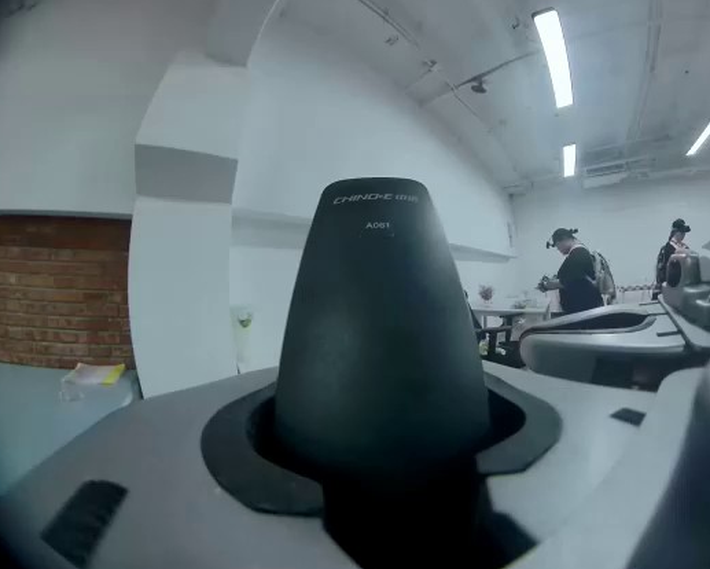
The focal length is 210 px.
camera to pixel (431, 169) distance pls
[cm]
About 178.7 cm.
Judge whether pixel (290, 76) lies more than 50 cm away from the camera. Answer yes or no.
Yes.
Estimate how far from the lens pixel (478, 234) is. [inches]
It's 95.8 in away.
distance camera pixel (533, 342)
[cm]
Roughly 10.7 cm from the viewpoint.
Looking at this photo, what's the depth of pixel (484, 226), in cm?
That's 259.9 cm.
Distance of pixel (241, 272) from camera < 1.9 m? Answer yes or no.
Yes.
